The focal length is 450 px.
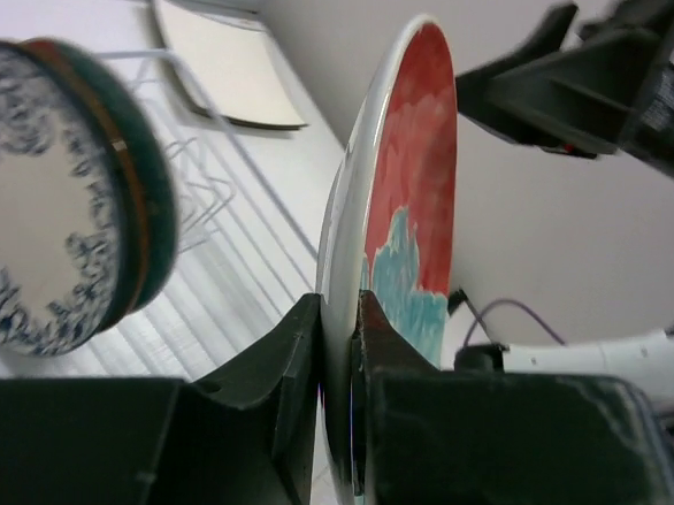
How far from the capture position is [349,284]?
0.117 metres

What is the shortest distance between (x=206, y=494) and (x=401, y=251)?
20.0 centimetres

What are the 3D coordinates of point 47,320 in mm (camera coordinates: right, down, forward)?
(-212, 50, 334)

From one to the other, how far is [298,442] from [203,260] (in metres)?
0.484

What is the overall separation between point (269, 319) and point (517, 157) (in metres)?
0.523

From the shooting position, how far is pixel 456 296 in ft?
2.964

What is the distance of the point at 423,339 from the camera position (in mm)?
267

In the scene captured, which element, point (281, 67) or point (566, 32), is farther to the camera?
point (281, 67)

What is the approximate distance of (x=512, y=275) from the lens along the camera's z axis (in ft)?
2.802

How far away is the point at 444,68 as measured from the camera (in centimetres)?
21.2

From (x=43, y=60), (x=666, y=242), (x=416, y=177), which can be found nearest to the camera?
(x=416, y=177)

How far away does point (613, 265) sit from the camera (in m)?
0.759

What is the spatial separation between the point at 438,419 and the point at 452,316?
2.831 ft

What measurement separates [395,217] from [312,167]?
577 mm

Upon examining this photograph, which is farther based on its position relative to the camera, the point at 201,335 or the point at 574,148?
the point at 201,335

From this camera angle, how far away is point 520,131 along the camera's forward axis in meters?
0.314

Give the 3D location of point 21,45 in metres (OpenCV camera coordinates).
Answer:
(-0.192, -0.126, 0.277)

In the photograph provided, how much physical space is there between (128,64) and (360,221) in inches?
23.99

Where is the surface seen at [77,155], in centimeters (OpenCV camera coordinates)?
(-16.0, -6.0, 28.0)

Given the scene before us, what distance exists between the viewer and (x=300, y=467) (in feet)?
0.285

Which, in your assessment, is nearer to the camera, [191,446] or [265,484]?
[191,446]

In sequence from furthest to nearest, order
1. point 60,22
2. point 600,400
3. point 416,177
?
point 60,22, point 416,177, point 600,400

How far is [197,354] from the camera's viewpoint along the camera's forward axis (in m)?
0.481
